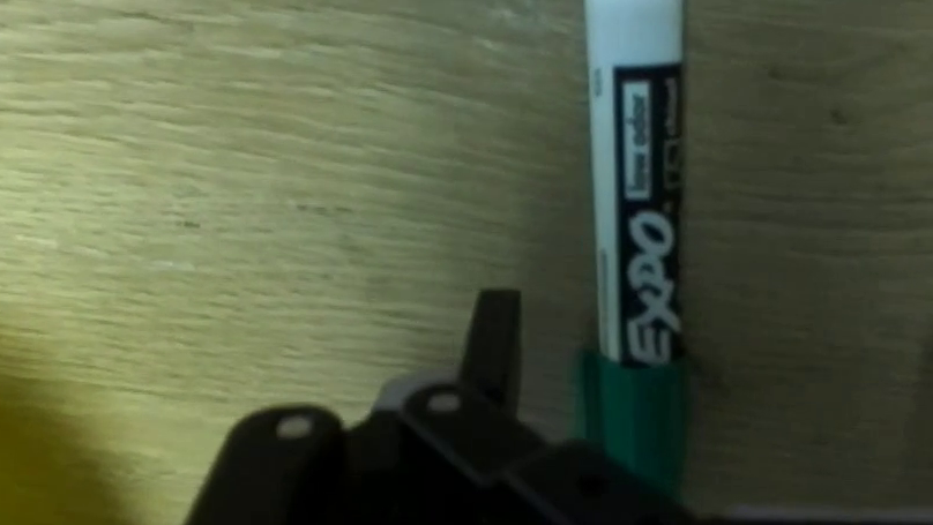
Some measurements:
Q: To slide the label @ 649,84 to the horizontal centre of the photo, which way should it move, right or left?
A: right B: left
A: B
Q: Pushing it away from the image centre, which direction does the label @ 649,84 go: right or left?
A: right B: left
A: A
